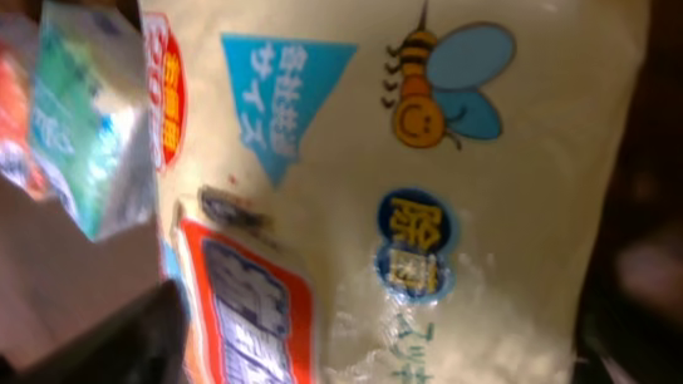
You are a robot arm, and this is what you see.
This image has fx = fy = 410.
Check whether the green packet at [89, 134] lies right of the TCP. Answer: No
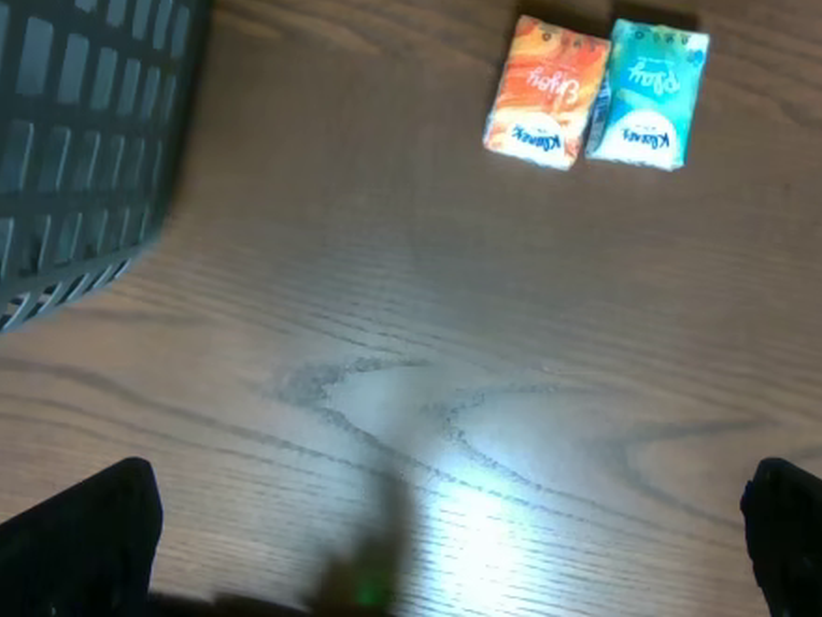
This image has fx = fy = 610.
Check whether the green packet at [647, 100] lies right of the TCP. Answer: Yes
